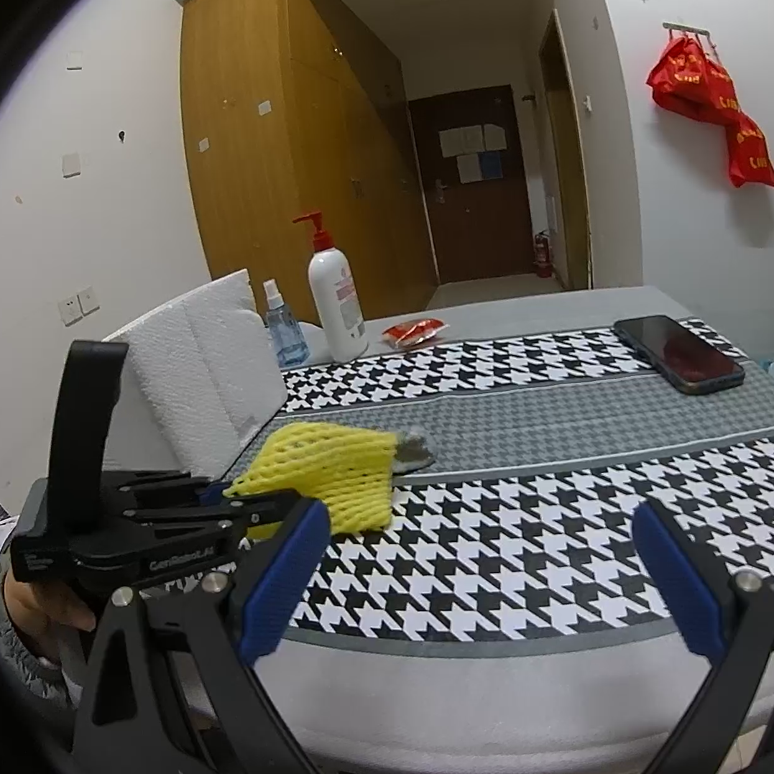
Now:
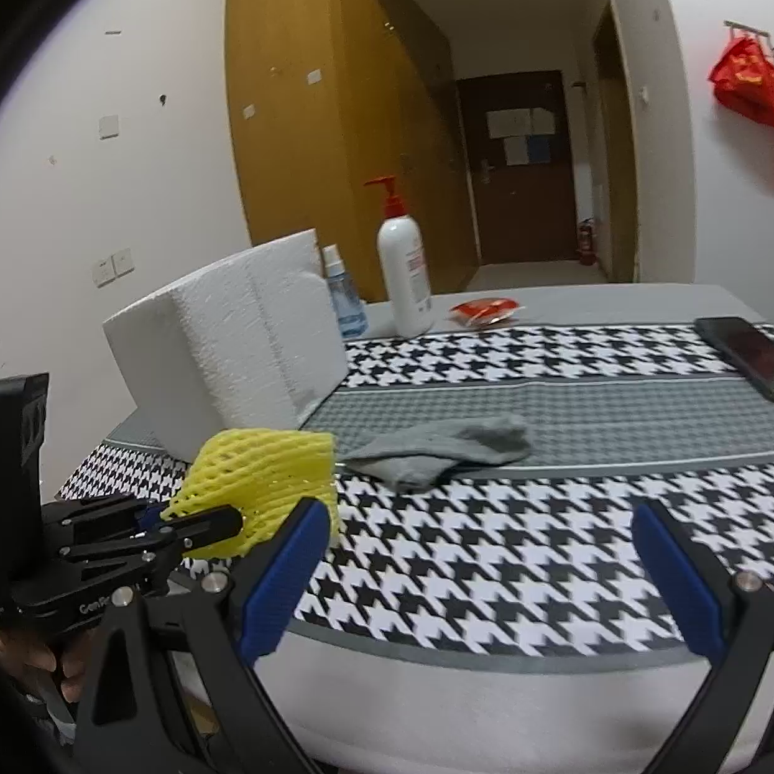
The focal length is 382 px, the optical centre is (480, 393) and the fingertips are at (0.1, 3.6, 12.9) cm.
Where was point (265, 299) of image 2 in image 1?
[202, 337]
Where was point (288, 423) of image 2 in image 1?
[230, 446]
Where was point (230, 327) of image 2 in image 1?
[173, 363]
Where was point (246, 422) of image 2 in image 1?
[191, 447]
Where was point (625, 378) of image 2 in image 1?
[534, 385]
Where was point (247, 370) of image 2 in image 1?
[189, 401]
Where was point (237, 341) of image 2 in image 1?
[179, 375]
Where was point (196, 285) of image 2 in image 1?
[141, 328]
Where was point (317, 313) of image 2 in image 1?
[251, 345]
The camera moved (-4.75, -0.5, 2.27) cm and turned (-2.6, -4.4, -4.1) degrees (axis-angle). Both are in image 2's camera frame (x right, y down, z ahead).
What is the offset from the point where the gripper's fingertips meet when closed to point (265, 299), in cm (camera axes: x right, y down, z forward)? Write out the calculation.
In image 1: (202, 337)
Lens distortion: too large to triangulate
Estimated depth ≈ 24.9 cm
Right of the camera ≈ -16.2 cm
Down from the camera ≈ -7.1 cm
From the fingertips = (right, down, depth) − fingertips = (-16.2, -7.1, 24.9) − (0.1, 3.6, 12.9) = (-16.3, -10.7, 12.0) cm
Between the fingers? no
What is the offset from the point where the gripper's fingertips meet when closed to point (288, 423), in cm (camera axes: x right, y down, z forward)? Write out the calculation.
In image 1: (230, 446)
Lens distortion: too large to triangulate
Estimated depth ≈ 28.1 cm
Right of the camera ≈ -15.6 cm
Down from the camera ≈ 2.4 cm
From the fingertips = (right, down, depth) − fingertips = (-15.6, 2.4, 28.1) − (0.1, 3.6, 12.9) = (-15.7, -1.2, 15.2) cm
Between the fingers? no
